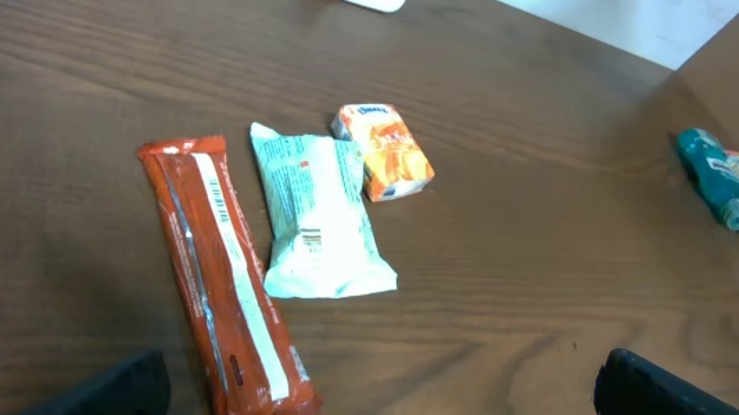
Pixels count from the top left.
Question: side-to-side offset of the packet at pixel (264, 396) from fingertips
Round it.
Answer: left by 5 cm

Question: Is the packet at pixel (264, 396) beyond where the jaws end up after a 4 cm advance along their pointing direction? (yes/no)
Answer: yes

